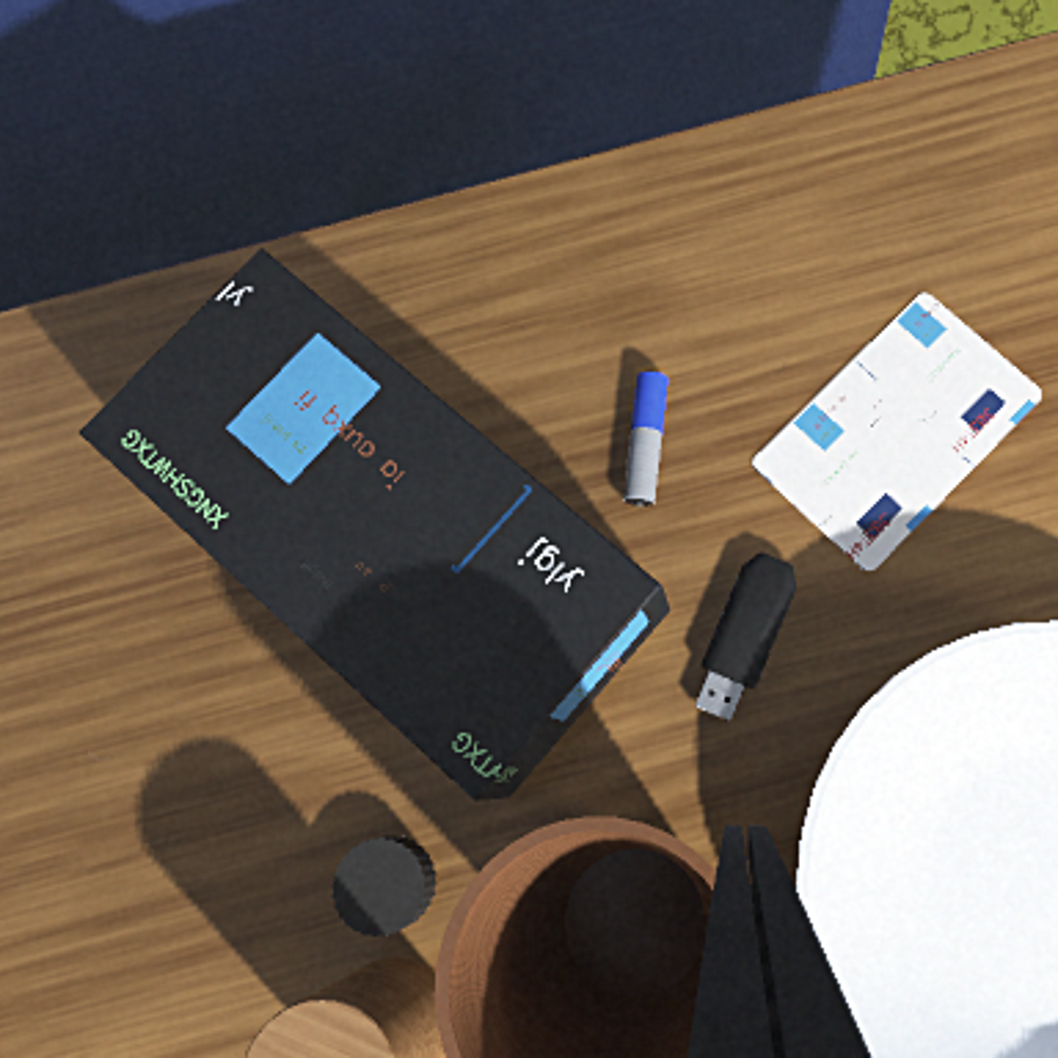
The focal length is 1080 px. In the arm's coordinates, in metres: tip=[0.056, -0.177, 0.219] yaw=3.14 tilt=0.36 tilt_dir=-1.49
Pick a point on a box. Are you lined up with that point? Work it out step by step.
Box: at (378, 527)
Where the gripper would land: (735, 805)
Gap right in the picture ≈ -0.102 m
Gap up in the picture ≈ 0.079 m
Picture right, in the arm's axes = (cos(yaw), sin(yaw)) = (cos(3.14), sin(3.14)) = (-1.000, 0.002)
Picture up, in the arm's axes = (-sin(yaw), cos(yaw)) = (-0.002, -1.000)
Move = gap right × picture right + gap up × picture up = -0.102 × (-1.000, 0.002) + 0.079 × (-0.002, -1.000) = (0.102, -0.079) m
New position = tip + move = (0.056, -0.177) + (0.102, -0.079) = (0.158, -0.256) m
Distance to move = √(0.102² + (-0.079)²) = 0.129 m
Lined up (within 0.02 m)? 0.129 ≥ 0.02, so no
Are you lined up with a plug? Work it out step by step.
Plug: at (745, 632)
Where the gripper would land: (735, 805)
Gap right in the picture ≈ 0.004 m
Gap up in the picture ≈ 0.053 m
Picture right, in the arm's axes = (cos(yaw), sin(yaw)) = (cos(3.14), sin(3.14)) = (-1.000, 0.002)
Picture up, in the arm's axes = (-sin(yaw), cos(yaw)) = (-0.002, -1.000)
Move = gap right × picture right + gap up × picture up = 0.004 × (-1.000, 0.002) + 0.053 × (-0.002, -1.000) = (-0.004, -0.053) m
New position = tip + move = (0.056, -0.177) + (-0.004, -0.053) = (0.052, -0.230) m
Distance to move = √((-0.004)² + (-0.053)²) = 0.053 m
Lined up (within 0.02 m)? 0.053 ≥ 0.02, so no
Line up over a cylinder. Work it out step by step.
Cylinder: at (359, 1018)
Where the gripper would land: (735, 805)
Gap right in the picture ≈ -0.094 m
Gap up in the picture ≈ -0.050 m
Picture right, in the arm's axes = (cos(yaw), sin(yaw)) = (cos(3.14), sin(3.14)) = (-1.000, 0.002)
Picture up, in the arm's axes = (-sin(yaw), cos(yaw)) = (-0.002, -1.000)
Move = gap right × picture right + gap up × picture up = -0.094 × (-1.000, 0.002) + (-0.050) × (-0.002, -1.000) = (0.094, 0.050) m
New position = tip + move = (0.056, -0.177) + (0.094, 0.050) = (0.150, -0.127) m
Distance to move = √(0.094² + 0.050²) = 0.106 m
Already lined up (within 0.02 m)? 0.106 ≥ 0.02, so no
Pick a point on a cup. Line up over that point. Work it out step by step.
Cup: at (577, 946)
Where the gripper would land: (735, 805)
Gap right in the picture ≈ -0.048 m
Gap up in the picture ≈ -0.041 m
Picture right, in the arm's axes = (cos(yaw), sin(yaw)) = (cos(3.14), sin(3.14)) = (-1.000, 0.002)
Picture up, in the arm's axes = (-sin(yaw), cos(yaw)) = (-0.002, -1.000)
Move = gap right × picture right + gap up × picture up = -0.048 × (-1.000, 0.002) + (-0.041) × (-0.002, -1.000) = (0.048, 0.041) m
New position = tip + move = (0.056, -0.177) + (0.048, 0.041) = (0.104, -0.136) m
Distance to move = √(0.048² + 0.041²) = 0.063 m
Already lined up (within 0.02 m)? 0.063 ≥ 0.02, so no
